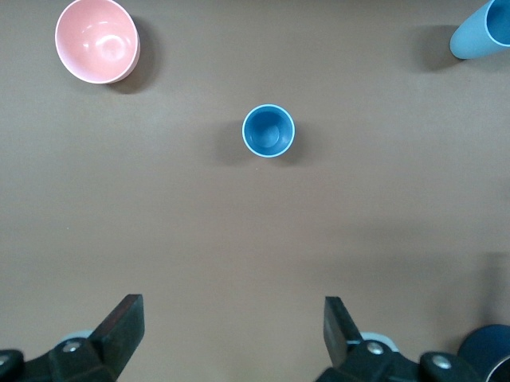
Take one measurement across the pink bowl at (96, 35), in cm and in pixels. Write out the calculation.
True size ≈ 13.0 cm
Edge pixels: (56, 41), (139, 41)
Apparent size = 139 - 56 = 83 px
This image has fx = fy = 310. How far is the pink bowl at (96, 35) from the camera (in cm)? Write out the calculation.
Depth = focal length × true size / apparent size = 310 × 13.0 / 83 = 48.6 cm
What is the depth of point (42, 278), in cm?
61.3
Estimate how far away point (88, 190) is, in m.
0.586
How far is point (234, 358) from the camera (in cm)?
62.9
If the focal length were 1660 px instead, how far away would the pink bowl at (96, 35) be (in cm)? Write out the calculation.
Depth = focal length × true size / apparent size = 1660 × 13.0 / 83 = 260.0 cm
